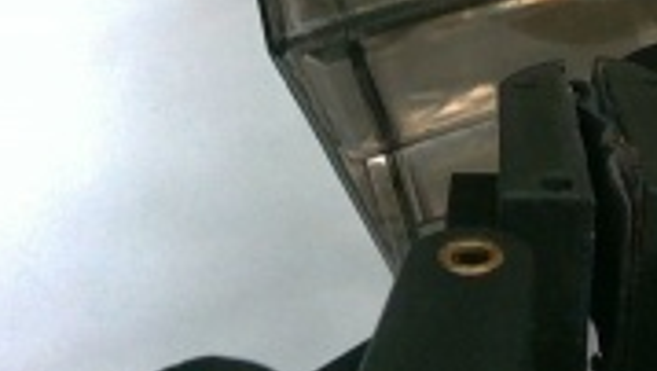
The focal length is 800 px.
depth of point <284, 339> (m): 0.19
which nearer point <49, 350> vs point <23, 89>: point <49, 350>
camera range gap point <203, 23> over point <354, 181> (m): 0.11
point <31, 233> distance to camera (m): 0.22
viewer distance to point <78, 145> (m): 0.23
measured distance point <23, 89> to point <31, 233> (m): 0.04
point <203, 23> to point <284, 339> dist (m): 0.09
